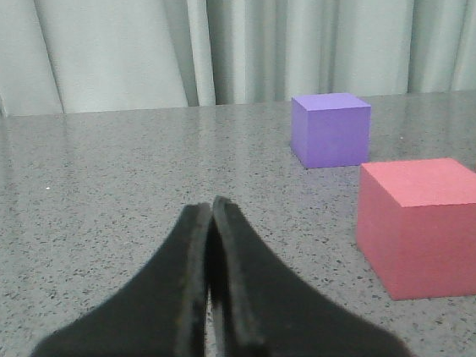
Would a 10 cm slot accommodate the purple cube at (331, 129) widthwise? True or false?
true
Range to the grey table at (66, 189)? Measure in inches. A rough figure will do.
16
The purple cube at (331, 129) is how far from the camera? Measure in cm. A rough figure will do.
39
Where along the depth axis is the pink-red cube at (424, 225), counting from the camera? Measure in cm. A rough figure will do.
22
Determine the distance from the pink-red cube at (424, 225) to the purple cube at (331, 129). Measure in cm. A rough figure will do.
18
